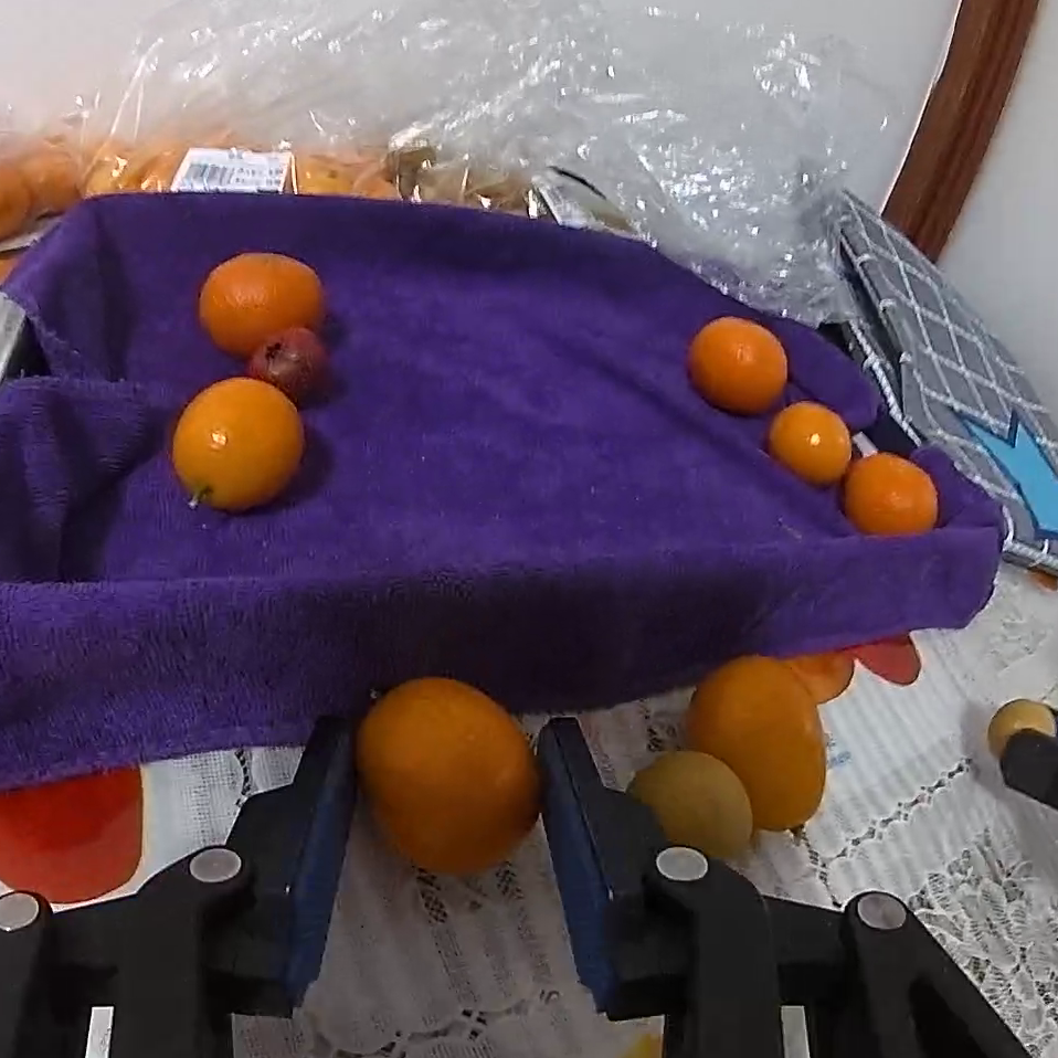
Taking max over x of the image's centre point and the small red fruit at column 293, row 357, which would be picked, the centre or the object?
the centre

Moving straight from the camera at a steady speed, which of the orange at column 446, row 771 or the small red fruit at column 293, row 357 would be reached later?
the small red fruit

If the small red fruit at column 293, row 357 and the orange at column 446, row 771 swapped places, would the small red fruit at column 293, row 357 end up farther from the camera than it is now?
no

